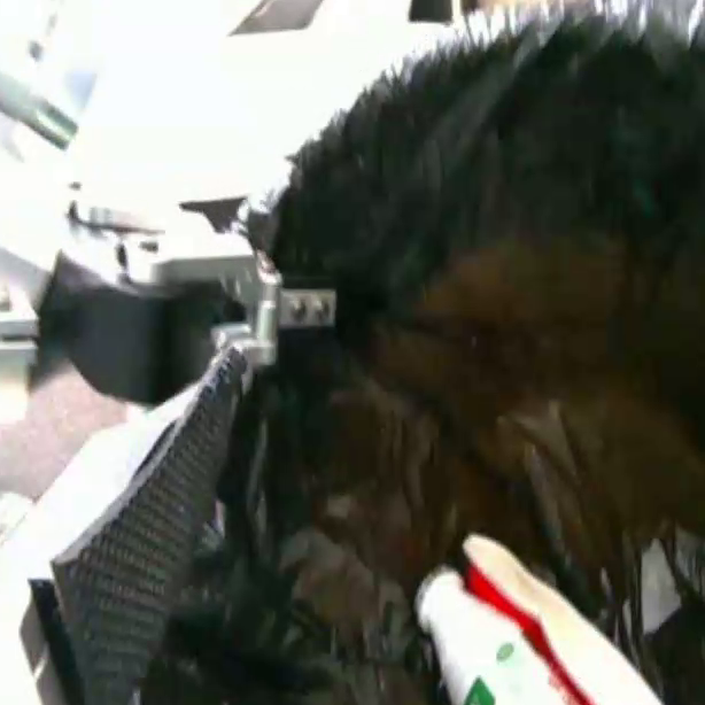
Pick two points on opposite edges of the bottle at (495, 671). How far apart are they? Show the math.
Physical span ~ 4.5 cm
Edges: (451, 700), (531, 648)
Span in the image = sqrt((531 - 451)**2 + (700 - 648)**2) = 95 px
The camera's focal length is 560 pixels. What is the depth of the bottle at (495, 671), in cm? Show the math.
Depth = focal length * physical span / span in the image = 560 * 4.5 / 95 = 26.5 cm
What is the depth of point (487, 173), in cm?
20.8
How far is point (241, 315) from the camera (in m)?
0.181
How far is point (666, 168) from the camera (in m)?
0.188
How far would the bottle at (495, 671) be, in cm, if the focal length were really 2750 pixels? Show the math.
Depth = focal length * physical span / span in the image = 2750 * 4.5 / 95 = 130.3 cm
